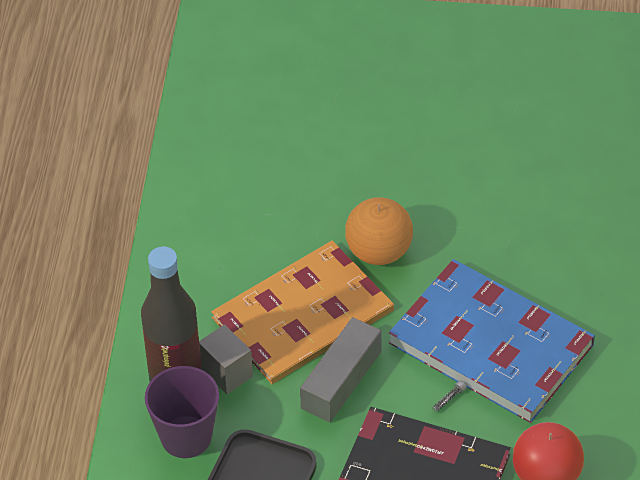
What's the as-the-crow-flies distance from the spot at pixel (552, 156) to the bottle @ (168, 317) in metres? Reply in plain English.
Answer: I'd say 0.59 meters.
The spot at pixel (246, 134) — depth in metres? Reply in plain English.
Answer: 2.98 meters, roughly.
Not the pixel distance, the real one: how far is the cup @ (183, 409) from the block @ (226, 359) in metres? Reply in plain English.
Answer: approx 0.07 meters
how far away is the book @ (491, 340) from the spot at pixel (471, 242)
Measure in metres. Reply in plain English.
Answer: About 0.16 meters apart.
